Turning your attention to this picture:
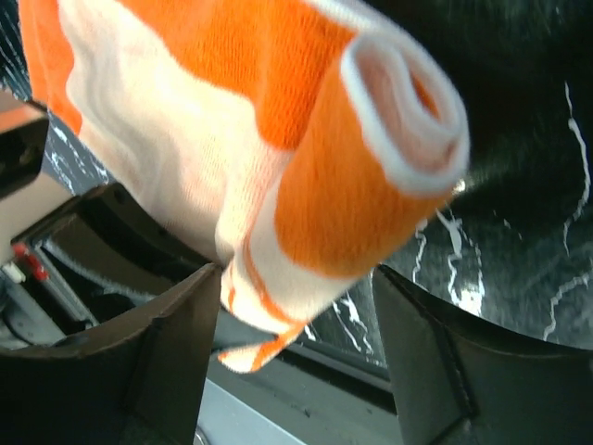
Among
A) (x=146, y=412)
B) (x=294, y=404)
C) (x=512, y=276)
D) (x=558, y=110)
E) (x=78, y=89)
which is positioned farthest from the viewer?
(x=294, y=404)

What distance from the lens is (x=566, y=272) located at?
121 millimetres

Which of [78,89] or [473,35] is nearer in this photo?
[473,35]

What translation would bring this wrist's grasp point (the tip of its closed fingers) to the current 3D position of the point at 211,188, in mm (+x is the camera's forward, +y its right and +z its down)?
(38, -44, -39)

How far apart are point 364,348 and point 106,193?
17.3cm

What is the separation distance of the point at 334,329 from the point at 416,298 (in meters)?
0.13

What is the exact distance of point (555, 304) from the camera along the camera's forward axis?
0.13 m

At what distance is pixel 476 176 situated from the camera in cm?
12.5

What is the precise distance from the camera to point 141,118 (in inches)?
7.81

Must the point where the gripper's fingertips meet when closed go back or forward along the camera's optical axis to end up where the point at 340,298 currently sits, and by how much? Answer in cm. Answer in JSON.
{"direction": "forward", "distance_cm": 6.1}

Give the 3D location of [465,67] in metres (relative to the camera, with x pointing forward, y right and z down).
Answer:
(0.110, 0.051, -0.049)

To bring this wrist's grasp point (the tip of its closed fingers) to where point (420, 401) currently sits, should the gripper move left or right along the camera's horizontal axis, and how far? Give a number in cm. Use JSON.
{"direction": "right", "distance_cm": 3.3}

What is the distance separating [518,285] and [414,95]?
89 millimetres

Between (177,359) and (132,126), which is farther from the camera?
(132,126)

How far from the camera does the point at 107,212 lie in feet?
0.64

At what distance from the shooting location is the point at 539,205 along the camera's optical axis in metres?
0.12

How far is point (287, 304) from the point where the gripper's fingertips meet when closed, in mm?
14

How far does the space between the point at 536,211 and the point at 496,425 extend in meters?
0.08

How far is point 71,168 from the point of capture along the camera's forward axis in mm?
424

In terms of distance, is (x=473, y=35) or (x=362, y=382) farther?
(x=362, y=382)

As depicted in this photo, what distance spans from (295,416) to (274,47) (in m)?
0.33

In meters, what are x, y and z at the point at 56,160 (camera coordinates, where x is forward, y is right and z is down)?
(0.450, -0.305, -0.082)

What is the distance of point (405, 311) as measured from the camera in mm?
105

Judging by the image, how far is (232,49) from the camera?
12.2cm

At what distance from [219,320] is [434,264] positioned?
11.3 centimetres

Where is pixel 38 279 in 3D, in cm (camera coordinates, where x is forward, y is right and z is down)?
(17.4, -12.7, 2.6)

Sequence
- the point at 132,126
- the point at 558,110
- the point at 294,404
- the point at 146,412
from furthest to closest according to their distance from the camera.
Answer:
the point at 294,404
the point at 132,126
the point at 558,110
the point at 146,412
